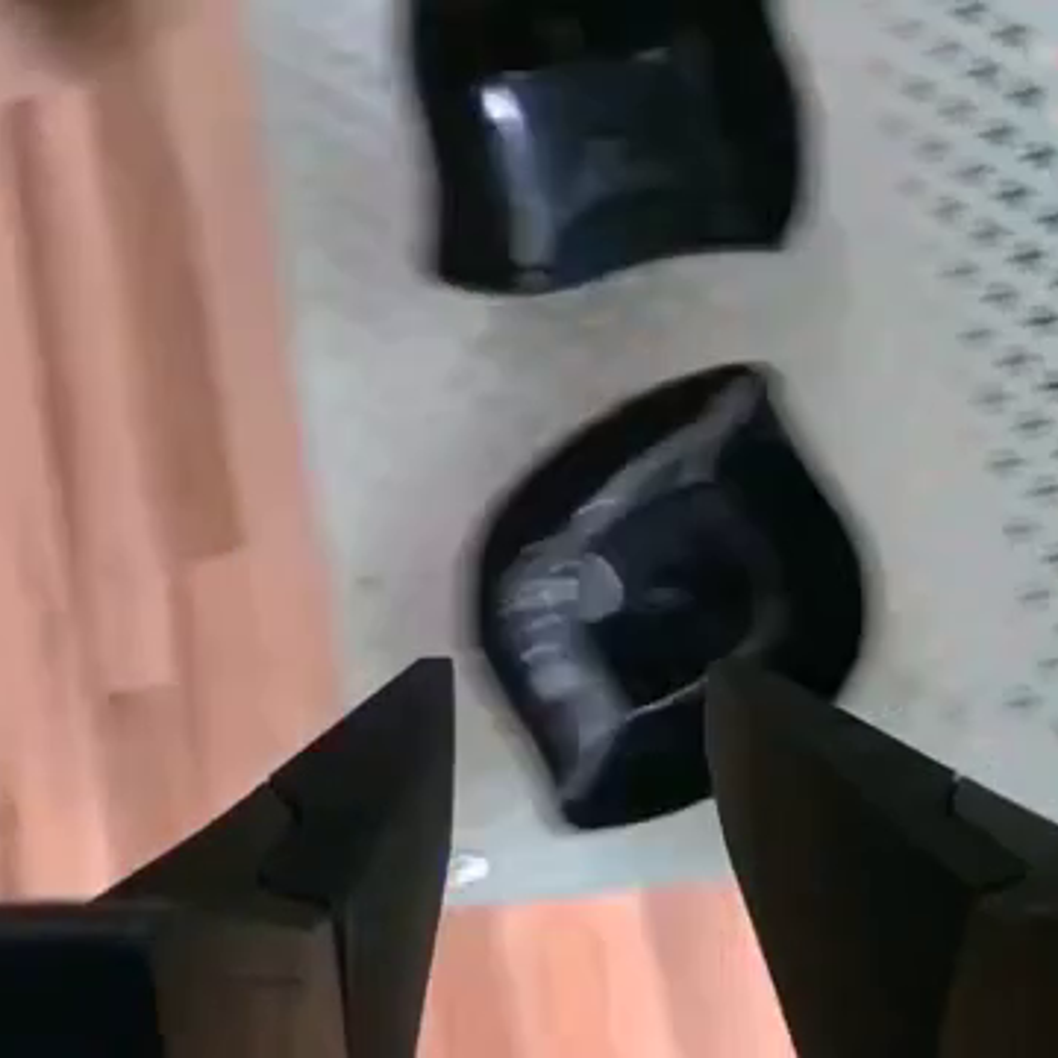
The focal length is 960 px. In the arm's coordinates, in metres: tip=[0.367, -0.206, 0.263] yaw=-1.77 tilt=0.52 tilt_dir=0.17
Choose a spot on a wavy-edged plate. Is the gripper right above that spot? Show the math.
Wavy-edged plate: pixel (677, 589)
Spot straight below the gripper: (649, 669)
Offset right in the image ≈ 0.006 m
Offset up in the image ≈ 0.019 m
Image right, in the arm's axes = (cos(yaw), sin(yaw)) = (cos(-1.77), sin(-1.77)) = (-0.198, -0.980)
Image up, in the arm's axes = (-sin(yaw), cos(yaw)) = (0.980, -0.198)
Move = offset right × image right + offset up × image up = 0.006 × (-0.198, -0.980) + 0.019 × (0.980, -0.198) = (0.017, -0.010) m
Target = tip + move = (0.367, -0.206) + (0.017, -0.010) = (0.384, -0.216) m
Distance to move = √(0.017² + (-0.010)²) = 0.01972 m
Lined up (within 0.02 m)? 0.01972 < 0.02, so yes
